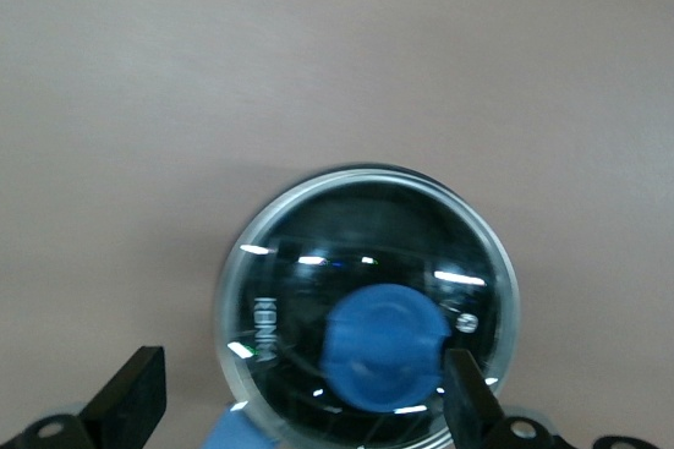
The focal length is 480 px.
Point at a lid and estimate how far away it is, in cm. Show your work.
Position in the image: (366, 272)
Opposite edges: (260, 427), (467, 205)
Apparent span = sqrt((467 - 260)**2 + (427 - 205)**2) = 304 px
Actual span ~ 18.0 cm
Depth = focal length * actual span / apparent span = 480 * 18.0 / 304 = 28.4 cm
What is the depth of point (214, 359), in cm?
34.6
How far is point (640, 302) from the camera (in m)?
0.373
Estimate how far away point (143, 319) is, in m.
0.339
